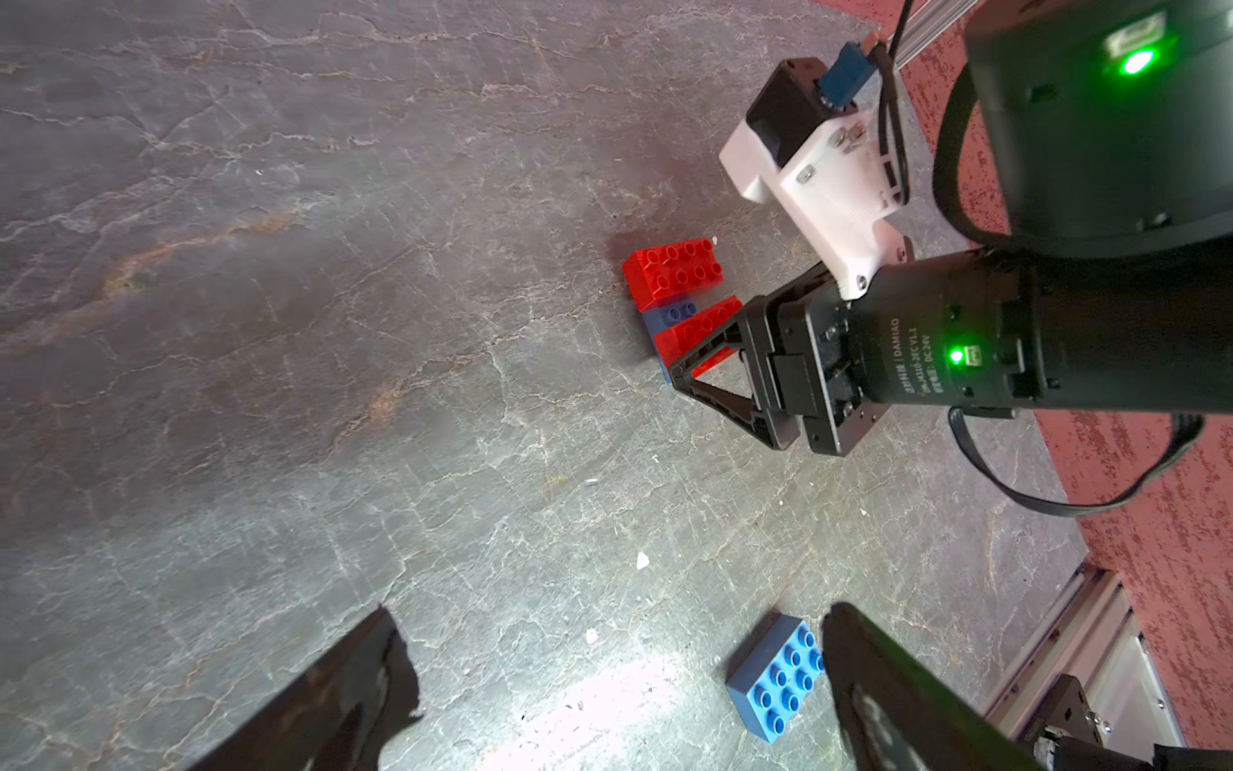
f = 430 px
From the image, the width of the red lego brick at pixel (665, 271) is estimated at 30 mm.
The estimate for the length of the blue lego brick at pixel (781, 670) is 67 mm.
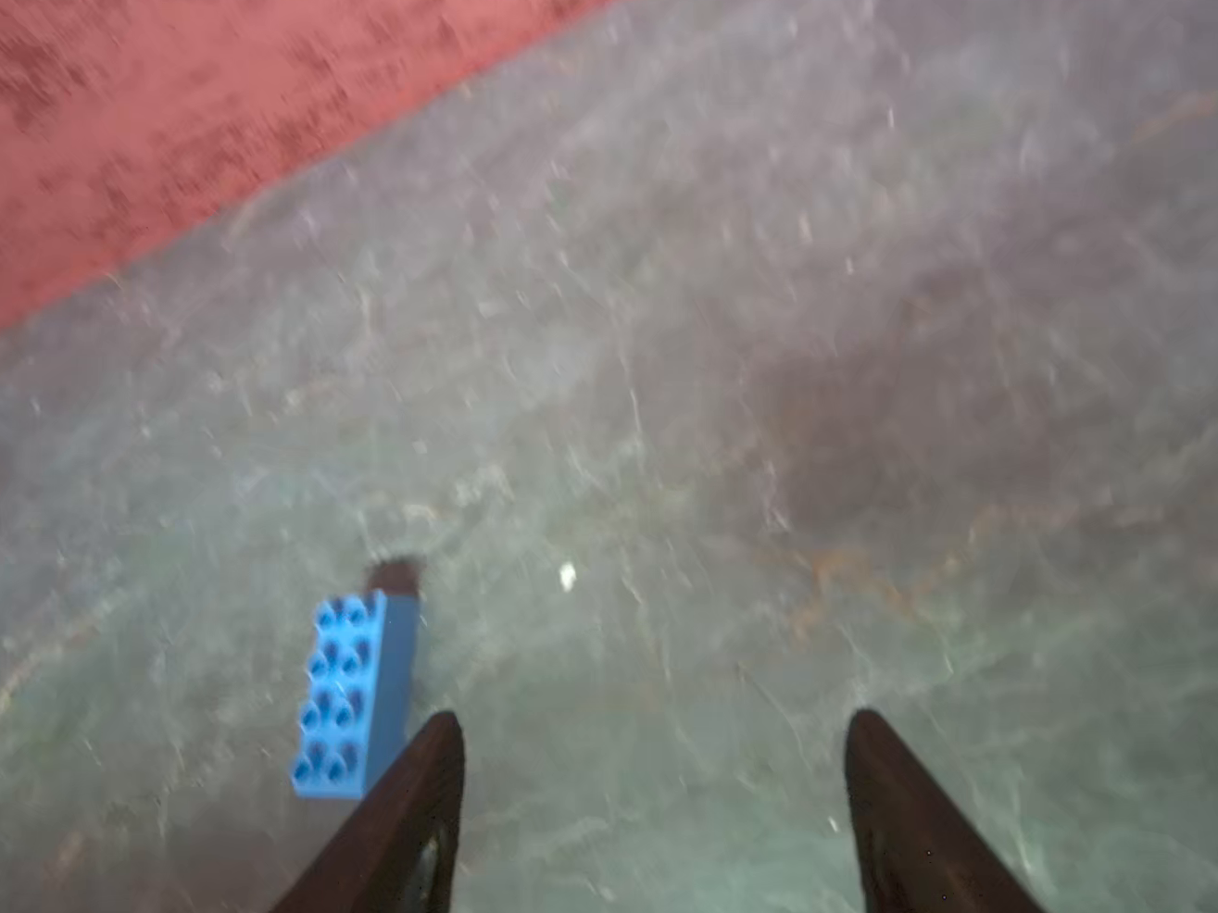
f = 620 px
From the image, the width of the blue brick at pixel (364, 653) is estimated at 38 mm.
